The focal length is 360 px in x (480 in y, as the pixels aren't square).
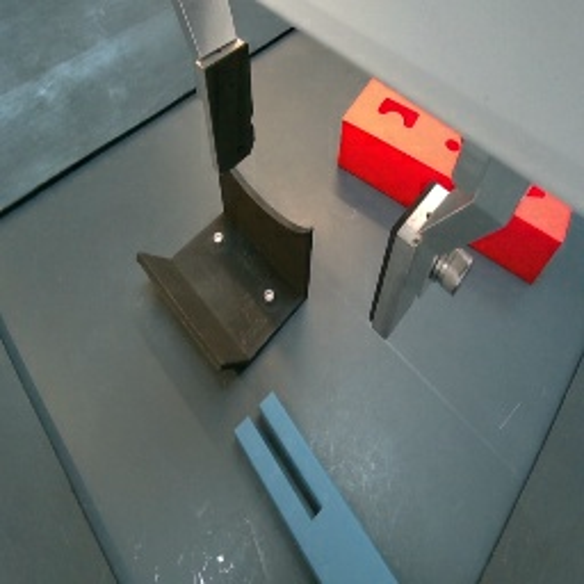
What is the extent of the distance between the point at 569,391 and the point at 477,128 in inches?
12.55

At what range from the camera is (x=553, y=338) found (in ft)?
1.077

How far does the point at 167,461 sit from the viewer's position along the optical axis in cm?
27.9

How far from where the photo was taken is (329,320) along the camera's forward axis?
0.336m

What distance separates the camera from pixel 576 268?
36.4 centimetres

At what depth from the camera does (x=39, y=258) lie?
36.4cm

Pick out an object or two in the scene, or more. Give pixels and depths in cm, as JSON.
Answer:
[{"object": "board", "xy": [404, 140], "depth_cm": 37.3}, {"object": "fixture", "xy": [238, 281], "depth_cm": 34.5}]

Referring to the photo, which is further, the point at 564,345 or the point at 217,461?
the point at 564,345

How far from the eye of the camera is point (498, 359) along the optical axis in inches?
12.58

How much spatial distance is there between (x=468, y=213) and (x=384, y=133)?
1.019ft

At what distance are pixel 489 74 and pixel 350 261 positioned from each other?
30.5 cm

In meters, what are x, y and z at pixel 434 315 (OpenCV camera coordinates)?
(0.142, 0.017, 0.339)

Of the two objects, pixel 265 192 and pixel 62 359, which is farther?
pixel 265 192

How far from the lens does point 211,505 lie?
266mm

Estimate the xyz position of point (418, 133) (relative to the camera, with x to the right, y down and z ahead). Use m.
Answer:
(0.142, -0.127, 0.378)

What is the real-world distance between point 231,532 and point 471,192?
0.241 meters

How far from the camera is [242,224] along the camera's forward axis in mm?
364
